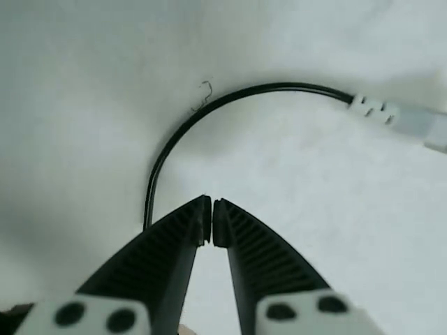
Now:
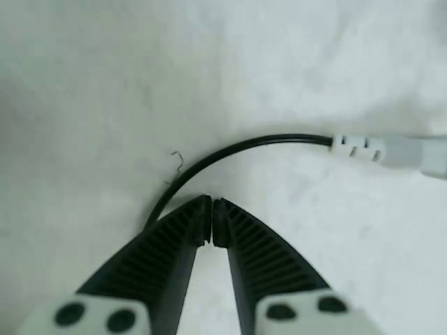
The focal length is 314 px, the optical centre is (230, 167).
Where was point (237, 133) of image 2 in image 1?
[265, 74]
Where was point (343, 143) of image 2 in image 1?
[362, 103]
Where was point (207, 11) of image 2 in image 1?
out of view
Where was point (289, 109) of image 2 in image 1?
[319, 61]
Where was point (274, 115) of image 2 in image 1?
[304, 64]
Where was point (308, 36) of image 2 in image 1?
out of view
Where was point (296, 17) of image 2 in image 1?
out of view
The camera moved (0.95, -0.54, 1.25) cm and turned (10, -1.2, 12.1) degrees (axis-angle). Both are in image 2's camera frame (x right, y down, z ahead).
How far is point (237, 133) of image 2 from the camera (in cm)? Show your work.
Same point in image 1: (265, 74)
Lens distortion: small
Without the rotation = (265, 74) rotated by (-10, 1.2, -12.1) degrees = (256, 125)
Shift in x = 256 - 237 = 19 px
Pixels from centre = 256 - 230 = 26 px
Depth = (focal length * move right - pixels from centre * move ahead) / shift = (314 * 0.95 - 26 * 1.25) / 19 = (298.3 - 32.5) / 19 = 265.8 / 19 = 14.0 cm
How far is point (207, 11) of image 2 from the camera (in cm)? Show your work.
Same point in image 1: out of view, so can't triangulate
Depth by eye ≈ 12.5 cm
